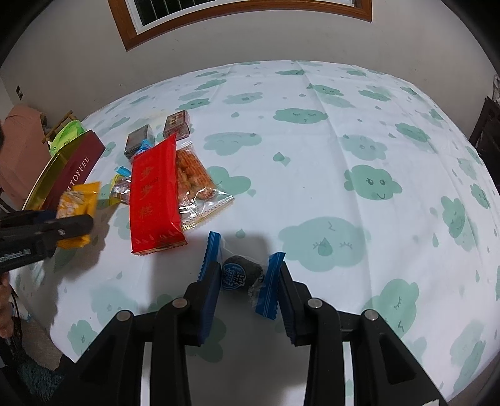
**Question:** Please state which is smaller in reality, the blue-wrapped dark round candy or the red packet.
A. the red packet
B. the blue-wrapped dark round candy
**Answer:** B. the blue-wrapped dark round candy

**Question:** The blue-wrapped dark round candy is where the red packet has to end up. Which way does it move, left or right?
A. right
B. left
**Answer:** A. right

